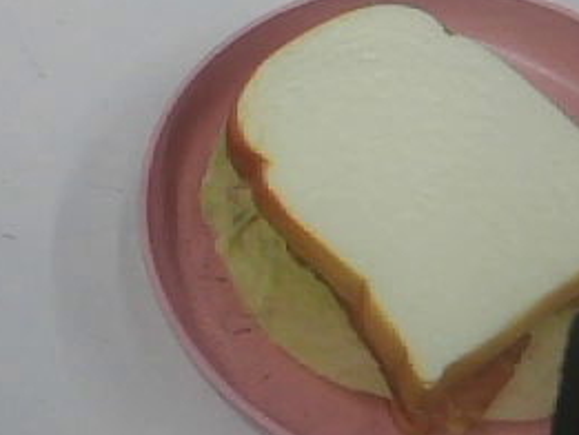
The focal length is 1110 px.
[request] Is the sandwich near <447, 200> set back farther from the camera than pixel <573, 7>? Write 1 for yes and 0 for no.
[reply] 0
[request] how far is pixel <573, 7> from the sandwich near <447, 200> in real life
[reply] ~6.4 inches
[request] How far back from the lens is pixel <76, 280>?
[reply] ~16.1 inches
[request] Depth of pixel <229, 169> from the viewer?
[reply] ~15.8 inches
